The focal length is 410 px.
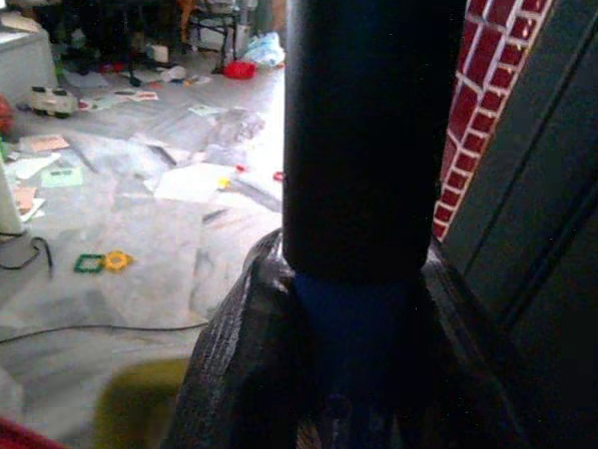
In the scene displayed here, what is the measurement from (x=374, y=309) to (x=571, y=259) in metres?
0.388

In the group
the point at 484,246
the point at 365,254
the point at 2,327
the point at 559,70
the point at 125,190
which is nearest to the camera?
the point at 365,254

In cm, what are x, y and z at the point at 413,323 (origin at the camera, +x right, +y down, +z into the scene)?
(1.9, 1.7, 6.8)

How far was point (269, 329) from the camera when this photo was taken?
62 millimetres

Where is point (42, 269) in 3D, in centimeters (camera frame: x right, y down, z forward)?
(-69.4, 12.1, 111.1)

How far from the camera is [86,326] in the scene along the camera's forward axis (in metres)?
0.983

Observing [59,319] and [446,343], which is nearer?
[446,343]

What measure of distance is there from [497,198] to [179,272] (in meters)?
0.971

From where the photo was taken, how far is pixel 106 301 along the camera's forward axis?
1.052 metres

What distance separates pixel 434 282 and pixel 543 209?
35.0cm

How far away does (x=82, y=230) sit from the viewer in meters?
1.264

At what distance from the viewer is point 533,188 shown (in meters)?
0.353

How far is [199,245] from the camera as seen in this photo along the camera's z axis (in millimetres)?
1285

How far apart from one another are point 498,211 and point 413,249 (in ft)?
1.175

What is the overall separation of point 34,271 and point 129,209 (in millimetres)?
356

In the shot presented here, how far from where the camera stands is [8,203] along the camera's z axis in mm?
1143

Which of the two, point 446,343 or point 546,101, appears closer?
point 446,343

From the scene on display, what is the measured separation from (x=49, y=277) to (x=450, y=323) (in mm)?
1243

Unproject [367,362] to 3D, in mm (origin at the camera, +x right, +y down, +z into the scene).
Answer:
(11, 23, 68)

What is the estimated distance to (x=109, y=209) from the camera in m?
1.363

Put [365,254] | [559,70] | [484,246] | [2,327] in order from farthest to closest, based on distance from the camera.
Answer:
[2,327] → [484,246] → [559,70] → [365,254]

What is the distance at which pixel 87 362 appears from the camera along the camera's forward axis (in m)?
0.905

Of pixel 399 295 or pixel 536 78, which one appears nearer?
pixel 399 295
